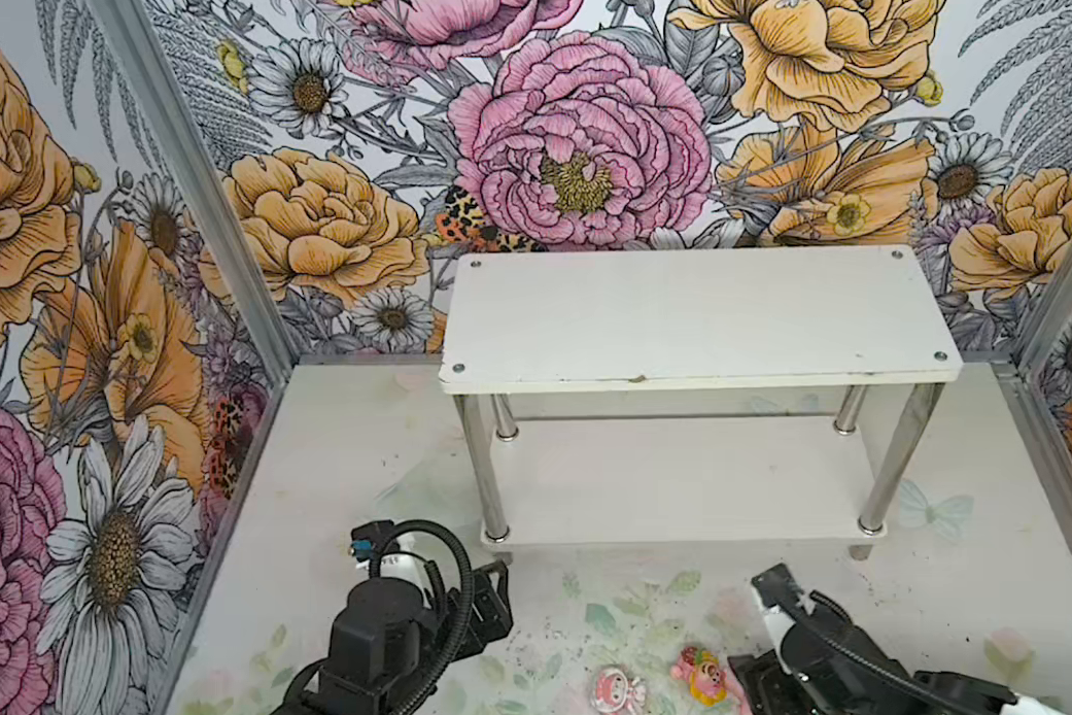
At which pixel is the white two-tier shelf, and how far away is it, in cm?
(751, 396), 117.0 cm
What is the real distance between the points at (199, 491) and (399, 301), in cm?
38.3
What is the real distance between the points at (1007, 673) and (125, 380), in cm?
106.4
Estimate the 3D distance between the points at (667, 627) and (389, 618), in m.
0.444
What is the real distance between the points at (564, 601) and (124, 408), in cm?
54.5
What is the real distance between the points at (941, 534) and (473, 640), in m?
0.651
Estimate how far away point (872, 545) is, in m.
0.996
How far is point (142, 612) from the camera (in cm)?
90.4
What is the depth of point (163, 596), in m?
0.946
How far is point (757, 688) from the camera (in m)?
0.729
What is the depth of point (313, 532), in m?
1.019
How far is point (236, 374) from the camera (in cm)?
112.9
